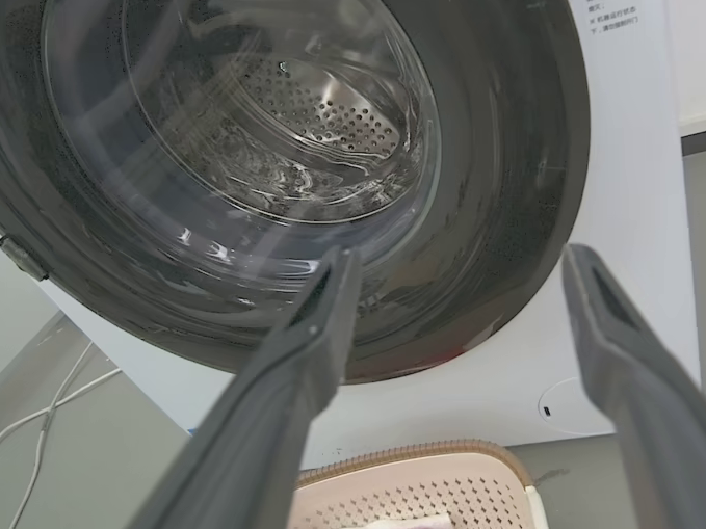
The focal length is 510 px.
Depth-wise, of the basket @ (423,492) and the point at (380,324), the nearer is the point at (380,324).
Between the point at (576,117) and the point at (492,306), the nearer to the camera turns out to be the point at (576,117).
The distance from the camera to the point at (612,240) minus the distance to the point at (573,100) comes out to 10.7 cm.
